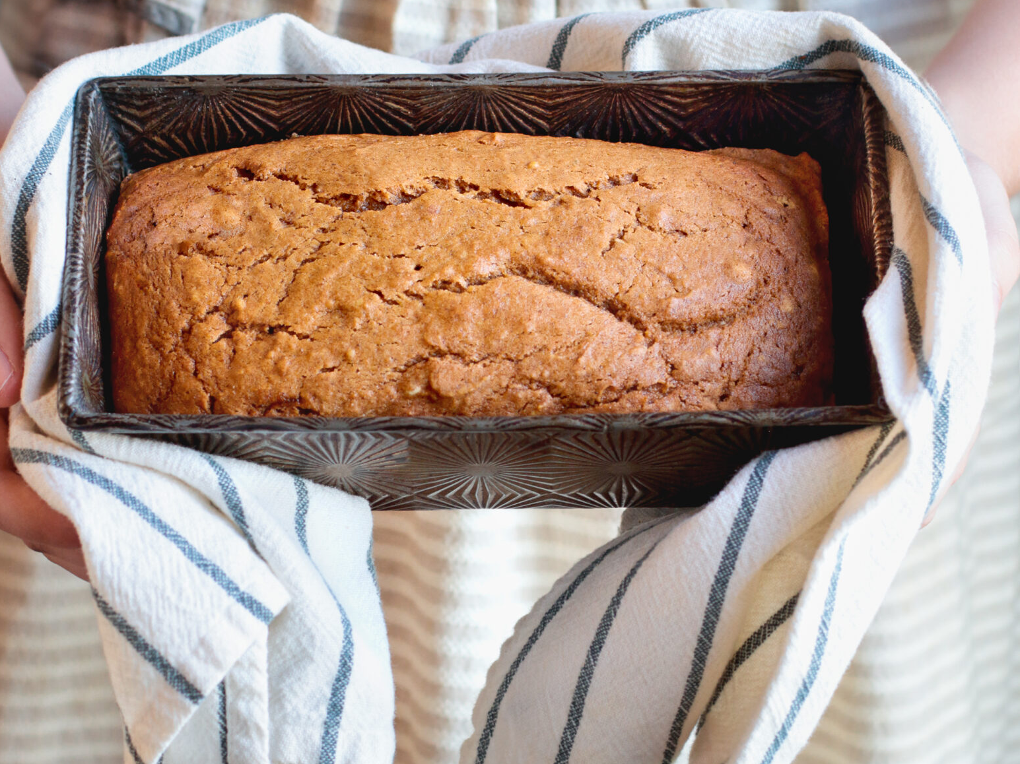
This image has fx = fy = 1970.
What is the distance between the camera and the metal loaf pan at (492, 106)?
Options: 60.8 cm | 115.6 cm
60.8 cm
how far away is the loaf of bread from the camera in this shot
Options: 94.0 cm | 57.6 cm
57.6 cm
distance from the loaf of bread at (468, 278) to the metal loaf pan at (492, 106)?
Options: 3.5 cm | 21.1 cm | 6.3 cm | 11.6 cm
6.3 cm
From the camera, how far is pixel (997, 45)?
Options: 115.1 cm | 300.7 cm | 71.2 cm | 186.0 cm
71.2 cm
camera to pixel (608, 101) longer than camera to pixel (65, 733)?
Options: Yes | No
No
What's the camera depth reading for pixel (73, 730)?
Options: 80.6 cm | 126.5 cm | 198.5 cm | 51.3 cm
80.6 cm
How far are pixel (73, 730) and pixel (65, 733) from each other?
0.4 cm
